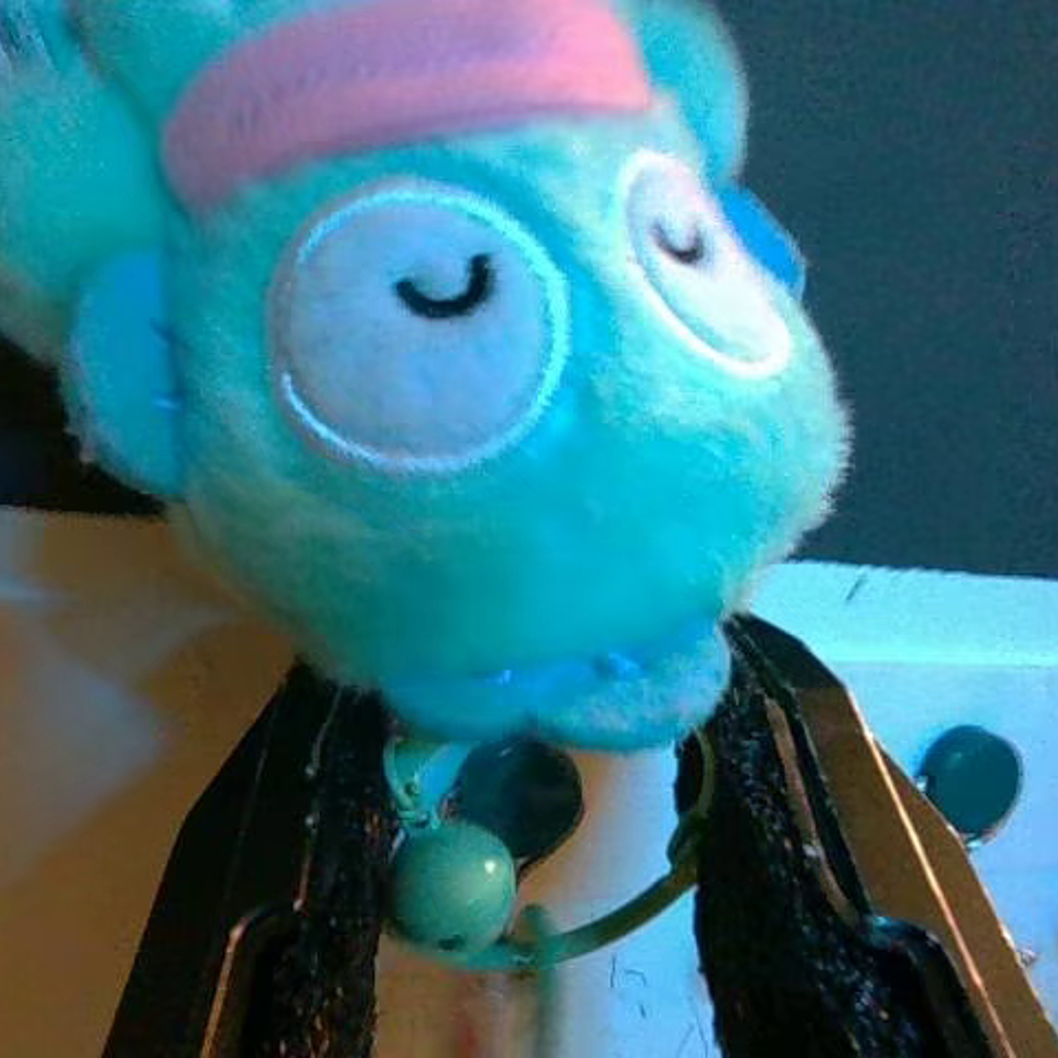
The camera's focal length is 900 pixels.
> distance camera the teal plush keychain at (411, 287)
Around 67 mm.
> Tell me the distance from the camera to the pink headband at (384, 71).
The pink headband at (384, 71) sits about 67 mm away.
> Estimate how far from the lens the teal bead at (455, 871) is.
Estimated at 88 mm.
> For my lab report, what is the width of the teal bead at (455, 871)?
Best guess: 13 mm.
